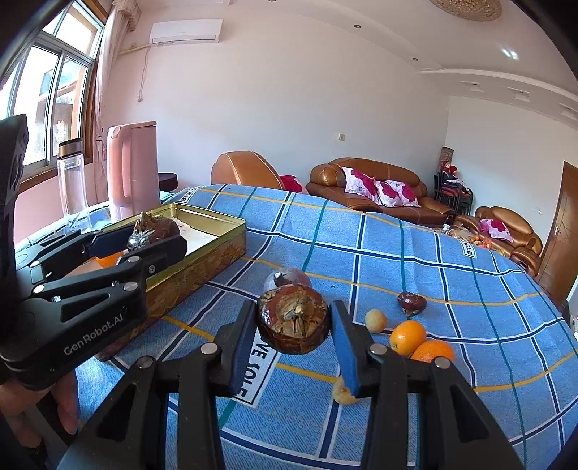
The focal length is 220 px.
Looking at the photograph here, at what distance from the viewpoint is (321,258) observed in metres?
0.347

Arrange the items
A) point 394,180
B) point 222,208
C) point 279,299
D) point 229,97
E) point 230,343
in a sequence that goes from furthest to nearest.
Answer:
1. point 394,180
2. point 229,97
3. point 222,208
4. point 279,299
5. point 230,343

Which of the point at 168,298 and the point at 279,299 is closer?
the point at 279,299

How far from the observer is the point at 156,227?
13.0 cm

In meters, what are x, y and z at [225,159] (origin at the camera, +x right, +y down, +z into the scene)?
(-0.460, -0.627, 1.422)

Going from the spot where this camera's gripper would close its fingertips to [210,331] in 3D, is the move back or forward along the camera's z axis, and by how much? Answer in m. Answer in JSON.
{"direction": "forward", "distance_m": 0.067}

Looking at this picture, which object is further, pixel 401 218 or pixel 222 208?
pixel 401 218

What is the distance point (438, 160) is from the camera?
3.308 m

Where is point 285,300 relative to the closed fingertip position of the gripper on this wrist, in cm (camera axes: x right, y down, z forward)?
(-0.4, -1.0, -1.9)

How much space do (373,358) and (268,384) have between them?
12.2 cm

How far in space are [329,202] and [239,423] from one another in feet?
1.253

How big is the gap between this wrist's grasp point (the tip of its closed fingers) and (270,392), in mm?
82

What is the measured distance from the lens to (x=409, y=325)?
0.188 meters

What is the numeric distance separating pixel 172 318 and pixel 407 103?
12.805 feet

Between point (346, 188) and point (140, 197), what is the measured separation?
7.140ft

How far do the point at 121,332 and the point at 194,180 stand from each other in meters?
2.510

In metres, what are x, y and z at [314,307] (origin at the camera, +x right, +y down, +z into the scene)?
(0.012, 0.029, 0.109)

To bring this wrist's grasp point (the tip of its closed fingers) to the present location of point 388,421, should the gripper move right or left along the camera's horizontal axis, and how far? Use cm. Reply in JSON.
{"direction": "right", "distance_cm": 2.5}

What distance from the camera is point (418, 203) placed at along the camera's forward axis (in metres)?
2.717

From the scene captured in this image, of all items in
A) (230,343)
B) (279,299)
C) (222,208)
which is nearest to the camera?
(230,343)

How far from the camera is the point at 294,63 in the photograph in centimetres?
191.7

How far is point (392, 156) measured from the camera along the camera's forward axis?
292.9cm

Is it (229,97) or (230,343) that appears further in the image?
(229,97)

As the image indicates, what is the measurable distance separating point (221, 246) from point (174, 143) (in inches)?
91.31

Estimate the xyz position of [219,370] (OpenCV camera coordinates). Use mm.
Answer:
(-25, 43, 67)

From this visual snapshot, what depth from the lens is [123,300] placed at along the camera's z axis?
70 millimetres

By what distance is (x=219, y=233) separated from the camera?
1.214ft
